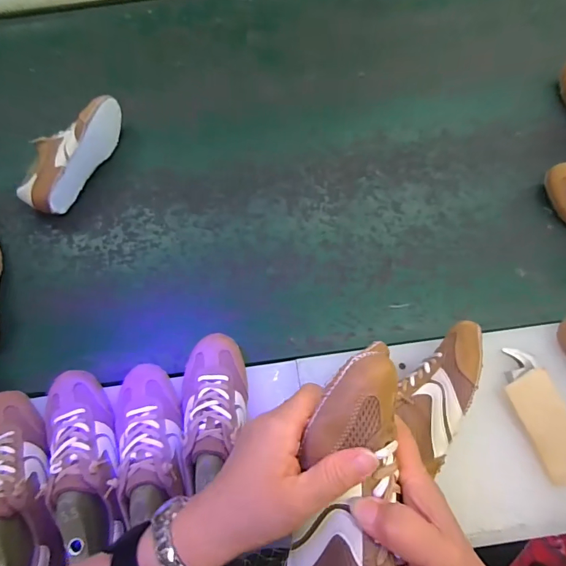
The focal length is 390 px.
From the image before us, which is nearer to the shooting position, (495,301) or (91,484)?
(91,484)

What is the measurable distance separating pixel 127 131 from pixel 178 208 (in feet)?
0.641

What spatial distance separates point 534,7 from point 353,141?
22.06 inches

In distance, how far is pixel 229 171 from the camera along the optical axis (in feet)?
2.401

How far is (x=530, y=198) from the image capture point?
691mm

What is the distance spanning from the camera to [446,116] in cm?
77.1

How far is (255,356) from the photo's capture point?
0.562m

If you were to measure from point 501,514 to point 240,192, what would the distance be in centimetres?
60.7

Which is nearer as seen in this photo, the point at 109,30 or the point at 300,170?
the point at 300,170

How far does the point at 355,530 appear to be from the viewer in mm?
240

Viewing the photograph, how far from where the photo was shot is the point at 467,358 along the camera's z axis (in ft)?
1.470

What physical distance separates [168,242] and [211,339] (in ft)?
0.789

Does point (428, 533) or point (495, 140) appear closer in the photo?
point (428, 533)

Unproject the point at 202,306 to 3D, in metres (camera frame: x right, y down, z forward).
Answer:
(-0.126, 0.037, 0.609)

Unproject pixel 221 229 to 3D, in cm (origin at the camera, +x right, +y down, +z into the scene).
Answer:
(-10.6, -9.1, 67.5)

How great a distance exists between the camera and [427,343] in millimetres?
563

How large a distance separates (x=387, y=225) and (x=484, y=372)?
0.911 ft

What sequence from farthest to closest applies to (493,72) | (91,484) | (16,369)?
1. (493,72)
2. (16,369)
3. (91,484)

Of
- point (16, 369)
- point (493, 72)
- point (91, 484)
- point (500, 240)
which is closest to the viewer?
point (91, 484)

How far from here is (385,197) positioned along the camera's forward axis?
695mm

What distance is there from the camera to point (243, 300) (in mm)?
619

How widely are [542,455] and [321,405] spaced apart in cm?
38.4

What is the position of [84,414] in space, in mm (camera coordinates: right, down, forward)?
(-242, 160, 466)
